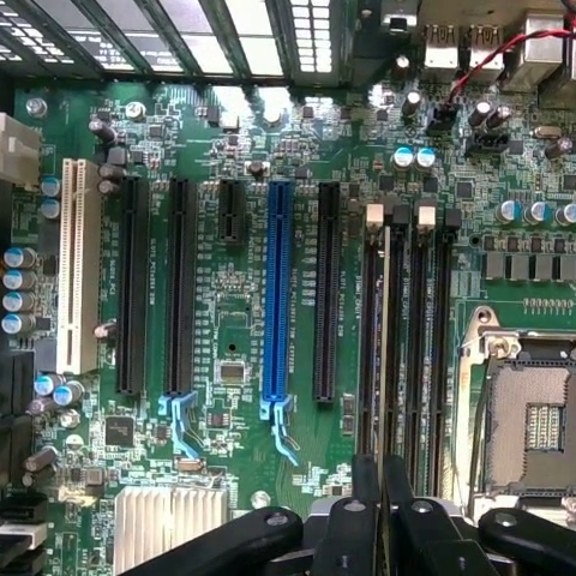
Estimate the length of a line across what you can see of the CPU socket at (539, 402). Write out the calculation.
Real span ≈ 7.6 cm
Endpoints: (537, 505), (542, 330)
Span in pixels = √((542 − 537)² + (505 − 330)²) = 175 px
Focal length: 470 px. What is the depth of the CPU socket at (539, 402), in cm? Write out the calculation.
Depth = focal length × real span / span in pixels = 470 × 7.6 / 175 = 20.4 cm
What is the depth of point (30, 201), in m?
0.199
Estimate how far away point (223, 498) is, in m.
0.200
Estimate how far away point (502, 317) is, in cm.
20.3
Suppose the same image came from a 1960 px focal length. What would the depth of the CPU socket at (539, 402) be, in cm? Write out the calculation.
Depth = focal length × real span / span in pixels = 1960 × 7.6 / 175 = 85.1 cm
